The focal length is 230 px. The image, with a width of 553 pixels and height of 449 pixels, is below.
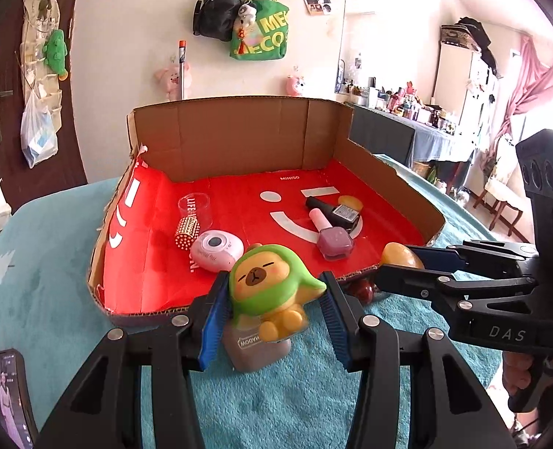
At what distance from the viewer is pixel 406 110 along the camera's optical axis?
1.454m

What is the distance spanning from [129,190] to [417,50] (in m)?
2.485

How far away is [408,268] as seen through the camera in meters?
0.121

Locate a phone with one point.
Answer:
[10, 391]

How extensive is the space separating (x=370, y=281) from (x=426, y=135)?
52.16 inches

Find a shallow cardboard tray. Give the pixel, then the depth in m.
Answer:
(239, 135), 0.342 m

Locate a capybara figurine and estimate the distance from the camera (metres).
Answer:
(269, 278), 0.095 metres

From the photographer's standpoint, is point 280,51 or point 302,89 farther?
point 302,89

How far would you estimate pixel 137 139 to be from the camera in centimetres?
28.4

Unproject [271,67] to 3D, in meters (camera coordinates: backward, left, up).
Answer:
(-1.160, 0.026, 0.967)

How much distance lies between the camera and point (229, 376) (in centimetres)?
14.3

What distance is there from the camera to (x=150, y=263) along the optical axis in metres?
0.201

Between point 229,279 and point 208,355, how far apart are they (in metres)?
0.043

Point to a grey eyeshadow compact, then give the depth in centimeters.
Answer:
(255, 347), 15.1 centimeters

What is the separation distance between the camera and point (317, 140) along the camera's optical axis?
1.289 feet

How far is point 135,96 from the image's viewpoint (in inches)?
37.48

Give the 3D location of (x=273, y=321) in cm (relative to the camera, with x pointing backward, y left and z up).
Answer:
(-9.0, 0.1, -4.1)

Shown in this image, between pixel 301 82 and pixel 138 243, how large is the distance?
1386 millimetres

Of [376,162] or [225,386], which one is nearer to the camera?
[225,386]

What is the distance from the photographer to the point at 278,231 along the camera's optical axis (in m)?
0.277

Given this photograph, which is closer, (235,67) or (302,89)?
(235,67)
